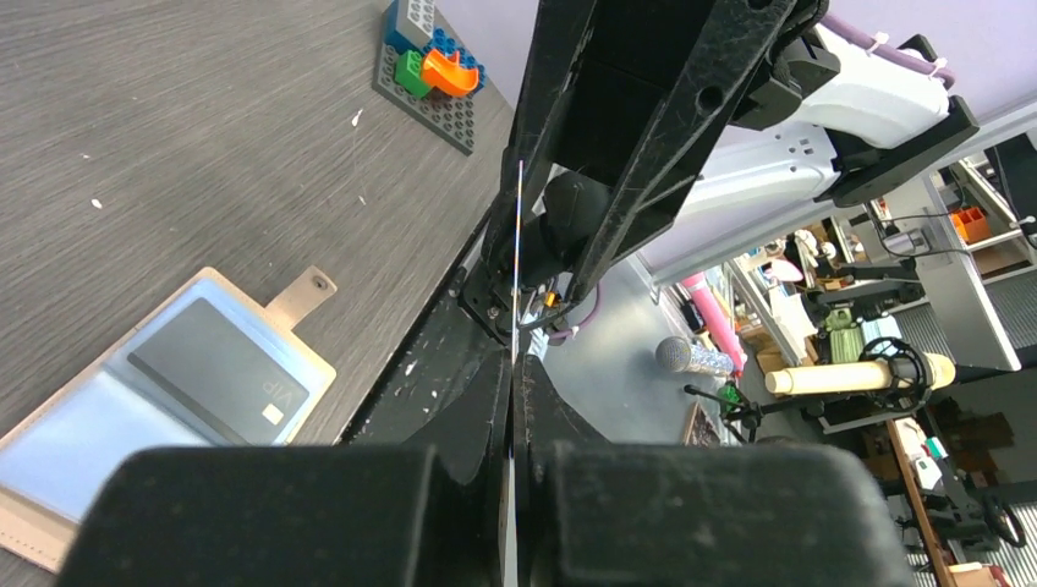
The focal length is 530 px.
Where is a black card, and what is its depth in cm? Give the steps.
Pixel: (199, 357)
Edges: (163, 327), (284, 426)
Apparent span = sqrt((284 - 163)**2 + (426 - 327)**2) = 156 px
Physical span ~ 8.4 cm
Depth = focal length * physical span / apparent span = 530 * 8.4 / 156 = 28.5 cm
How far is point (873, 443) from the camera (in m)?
3.28
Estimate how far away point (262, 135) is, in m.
0.38
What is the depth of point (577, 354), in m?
0.60
